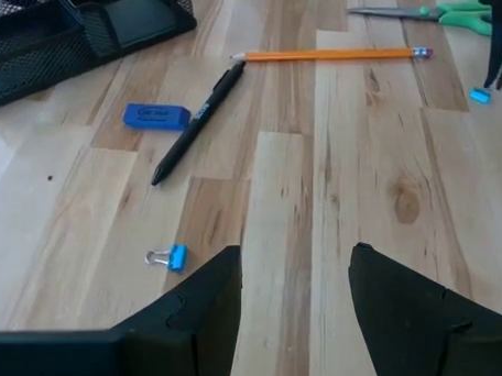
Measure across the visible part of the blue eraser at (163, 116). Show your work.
Physical size ≈ 4.9 cm
Edges: (125, 115), (189, 118)
Size in pixels = √((189 − 125)² + (118 − 115)²) = 64 px
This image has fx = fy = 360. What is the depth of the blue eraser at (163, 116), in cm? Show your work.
Depth = focal length × physical size ÷ size in pixels = 360 × 4.9 ÷ 64 = 27.6 cm
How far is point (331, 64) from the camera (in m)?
0.32
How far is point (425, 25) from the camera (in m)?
0.36
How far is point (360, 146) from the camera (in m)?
0.27
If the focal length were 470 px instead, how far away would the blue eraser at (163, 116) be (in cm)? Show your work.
Depth = focal length × physical size ÷ size in pixels = 470 × 4.9 ÷ 64 = 36.0 cm
